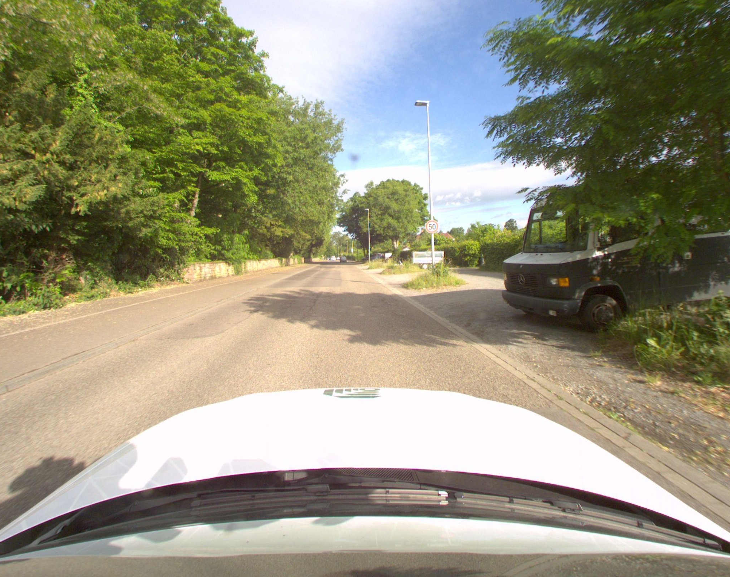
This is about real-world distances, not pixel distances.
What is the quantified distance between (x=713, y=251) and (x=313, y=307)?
7873 mm

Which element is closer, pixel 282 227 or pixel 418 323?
pixel 418 323

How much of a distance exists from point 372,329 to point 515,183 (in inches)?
137

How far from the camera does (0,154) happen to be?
6.64m

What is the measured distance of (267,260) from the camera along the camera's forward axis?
40.9 m

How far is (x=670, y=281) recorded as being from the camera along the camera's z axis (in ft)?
20.0

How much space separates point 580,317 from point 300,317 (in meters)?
5.35

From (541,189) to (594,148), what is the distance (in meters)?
1.27

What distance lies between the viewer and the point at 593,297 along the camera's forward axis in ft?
19.6

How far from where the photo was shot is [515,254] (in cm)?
717

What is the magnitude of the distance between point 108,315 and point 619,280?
989 centimetres

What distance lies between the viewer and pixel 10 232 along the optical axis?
353 inches

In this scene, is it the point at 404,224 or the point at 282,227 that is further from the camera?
the point at 404,224

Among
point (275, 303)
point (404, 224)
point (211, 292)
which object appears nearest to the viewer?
point (275, 303)

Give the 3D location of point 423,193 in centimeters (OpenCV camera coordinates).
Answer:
(1069, -1758, 6400)

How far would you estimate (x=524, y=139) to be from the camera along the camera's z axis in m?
4.63

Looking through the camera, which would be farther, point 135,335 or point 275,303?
point 275,303

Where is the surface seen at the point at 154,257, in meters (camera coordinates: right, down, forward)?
(-9.99, -1.47, 15.91)

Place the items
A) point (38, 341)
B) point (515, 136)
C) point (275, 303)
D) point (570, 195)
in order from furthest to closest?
point (275, 303)
point (38, 341)
point (515, 136)
point (570, 195)

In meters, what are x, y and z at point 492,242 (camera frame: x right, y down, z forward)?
(7.89, -2.87, 21.99)

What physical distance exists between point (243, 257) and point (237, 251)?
3.91 meters

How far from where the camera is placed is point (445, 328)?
21.8 ft

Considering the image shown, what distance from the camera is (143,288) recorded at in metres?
13.0
